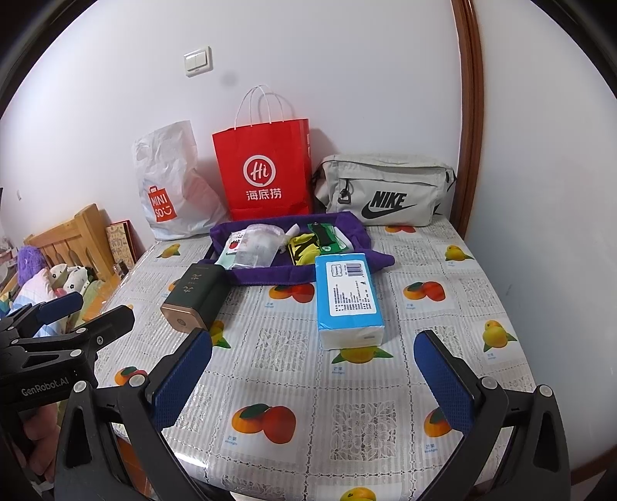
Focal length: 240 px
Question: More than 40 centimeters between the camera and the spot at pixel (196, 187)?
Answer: Yep

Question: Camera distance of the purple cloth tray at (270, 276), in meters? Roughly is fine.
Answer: About 0.43 meters

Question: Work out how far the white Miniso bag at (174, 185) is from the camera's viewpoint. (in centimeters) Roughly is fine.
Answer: About 50 centimeters

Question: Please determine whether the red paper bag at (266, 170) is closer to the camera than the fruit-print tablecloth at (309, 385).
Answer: Nope

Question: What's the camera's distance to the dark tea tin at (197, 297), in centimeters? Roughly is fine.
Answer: About 35 centimeters

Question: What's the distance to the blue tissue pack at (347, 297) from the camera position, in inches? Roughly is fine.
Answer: About 13 inches

